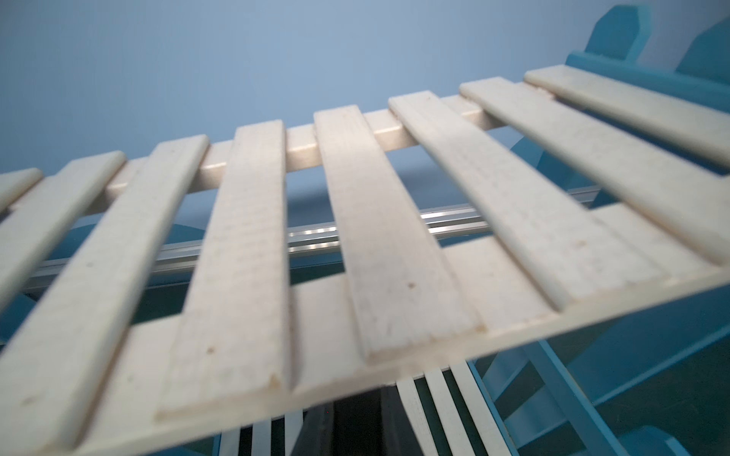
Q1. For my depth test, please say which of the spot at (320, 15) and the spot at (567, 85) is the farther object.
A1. The spot at (320, 15)

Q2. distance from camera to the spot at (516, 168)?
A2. 2.7 inches

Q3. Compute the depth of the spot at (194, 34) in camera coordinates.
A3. 9.1 inches

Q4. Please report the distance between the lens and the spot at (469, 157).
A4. 2.9 inches

